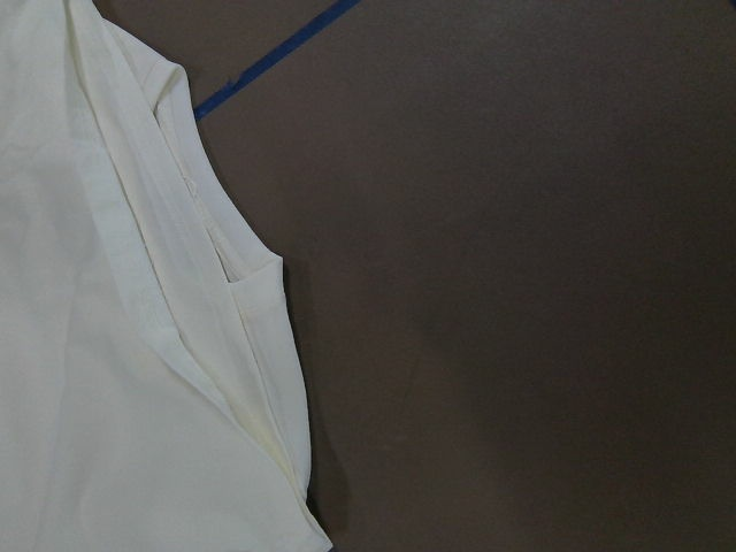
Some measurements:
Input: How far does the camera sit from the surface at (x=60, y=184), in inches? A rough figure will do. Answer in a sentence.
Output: Looking through the camera, the surface at (x=60, y=184) is about 16 in away.
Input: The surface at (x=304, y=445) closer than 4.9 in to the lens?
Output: No.
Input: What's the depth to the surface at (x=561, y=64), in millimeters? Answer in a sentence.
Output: In this image, the depth of the surface at (x=561, y=64) is roughly 281 mm.
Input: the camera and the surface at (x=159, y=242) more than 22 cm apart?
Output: Yes.
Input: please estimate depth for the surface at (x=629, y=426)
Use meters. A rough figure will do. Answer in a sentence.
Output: Looking through the camera, the surface at (x=629, y=426) is about 0.25 m away.
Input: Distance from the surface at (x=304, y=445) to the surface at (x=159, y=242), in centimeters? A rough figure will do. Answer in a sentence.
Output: From the surface at (x=159, y=242) to the surface at (x=304, y=445) it is 17 cm.
